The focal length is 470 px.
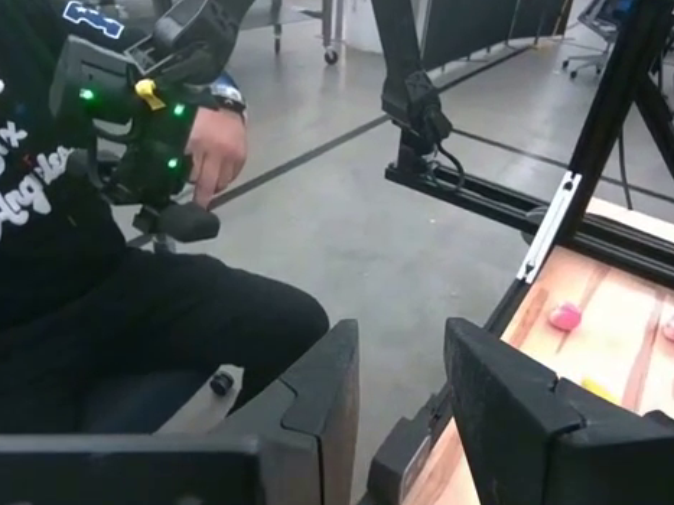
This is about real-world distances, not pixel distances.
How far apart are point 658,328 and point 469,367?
55.7cm

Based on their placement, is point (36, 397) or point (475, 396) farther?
point (36, 397)

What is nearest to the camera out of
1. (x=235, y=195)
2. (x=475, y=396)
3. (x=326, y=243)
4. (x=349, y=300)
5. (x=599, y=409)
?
(x=599, y=409)

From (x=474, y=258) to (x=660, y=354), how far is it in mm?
1550

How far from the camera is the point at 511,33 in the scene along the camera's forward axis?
4796 millimetres

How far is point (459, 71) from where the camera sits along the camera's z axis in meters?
4.251

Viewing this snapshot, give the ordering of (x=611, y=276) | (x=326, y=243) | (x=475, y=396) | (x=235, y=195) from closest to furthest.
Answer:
(x=475, y=396), (x=611, y=276), (x=326, y=243), (x=235, y=195)

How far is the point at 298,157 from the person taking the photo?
268.9 cm

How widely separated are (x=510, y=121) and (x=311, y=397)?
3.617m

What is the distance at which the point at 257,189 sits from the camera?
2382 millimetres

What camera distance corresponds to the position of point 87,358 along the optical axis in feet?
2.311

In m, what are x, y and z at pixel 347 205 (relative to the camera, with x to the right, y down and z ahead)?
(0.053, -0.229, 2.302)

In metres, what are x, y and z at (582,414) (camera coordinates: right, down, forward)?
(0.033, 0.022, 0.060)

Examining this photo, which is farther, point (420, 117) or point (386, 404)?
point (386, 404)

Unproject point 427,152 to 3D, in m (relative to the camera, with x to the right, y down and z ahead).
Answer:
(0.141, -0.154, 0.717)

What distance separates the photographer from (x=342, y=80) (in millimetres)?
3857

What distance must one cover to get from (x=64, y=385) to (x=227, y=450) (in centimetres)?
76.7

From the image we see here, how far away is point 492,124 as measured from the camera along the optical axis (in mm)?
3249

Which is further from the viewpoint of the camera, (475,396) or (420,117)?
(420,117)

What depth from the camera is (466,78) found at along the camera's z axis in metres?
4.103

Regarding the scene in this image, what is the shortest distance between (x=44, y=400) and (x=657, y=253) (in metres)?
0.860

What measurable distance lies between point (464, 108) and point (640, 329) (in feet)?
10.578

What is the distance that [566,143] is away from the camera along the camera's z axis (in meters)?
3.059
